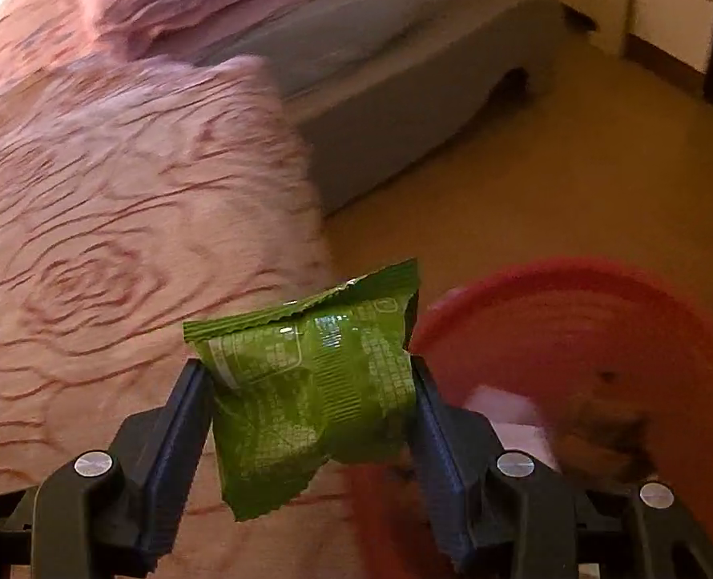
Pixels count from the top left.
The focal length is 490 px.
1. How much farther away does the red plastic basket located at (669, 333) sit than the green snack wrapper located at (312, 381)? Report lengths in cm. Number only.
12.2
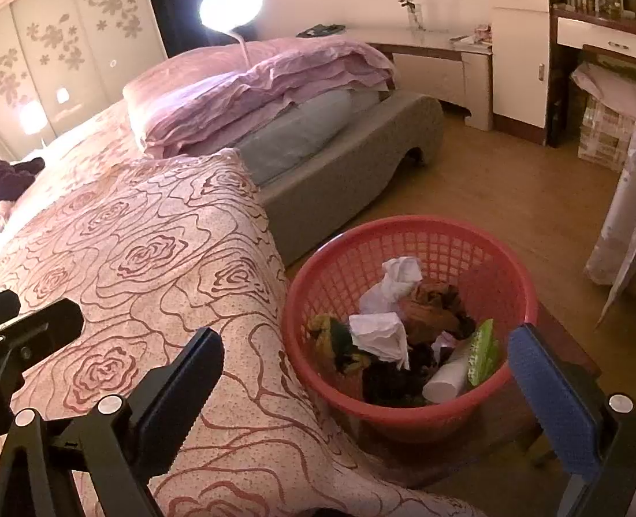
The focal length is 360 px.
2. How much farther away does the spot at pixel (446, 36) sit than the green packet located at (482, 347)? Report lengths in cm. Number only.
129.7
